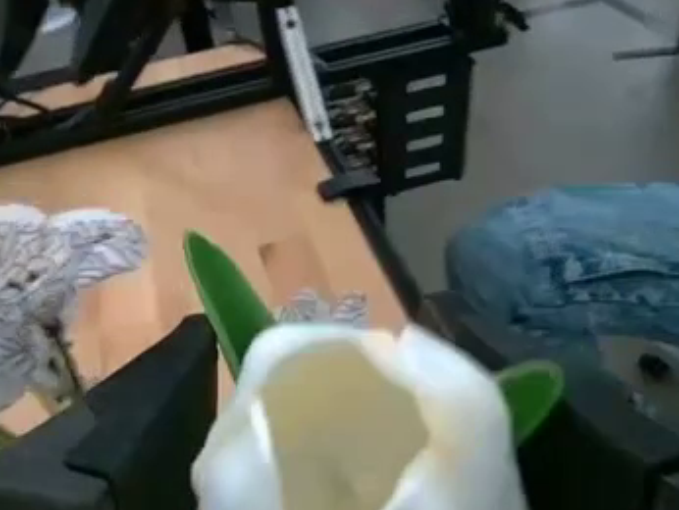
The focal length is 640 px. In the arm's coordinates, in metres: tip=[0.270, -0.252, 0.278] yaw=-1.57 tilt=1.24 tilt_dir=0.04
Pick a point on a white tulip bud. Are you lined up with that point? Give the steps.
White tulip bud: at (350, 448)
Where the gripper would land, going straight down: below the image
Error right in the image ≈ 0.001 m
Error up in the image ≈ -0.031 m (as if seen from straight overhead; perspective puts the point's pixel above the landing spot)
Image right, in the arm's axes = (cos(yaw), sin(yaw)) = (cos(-1.57), sin(-1.57)) = (0.001, -1.000)
Image up, in the arm's axes = (-sin(yaw), cos(yaw)) = (1.000, 0.001)
Move = error right × image right + error up × image up = 0.001 × (0.001, -1.000) + (-0.031) × (1.000, 0.001) = (-0.031, -0.001) m
Goal = tip + move = (0.270, -0.252) + (-0.031, -0.001) = (0.239, -0.253) m
Distance to move = √((-0.031)² + (-0.001)²) = 0.031 m
Lined up (within 0.02 m)? 0.031 ≥ 0.02, so no
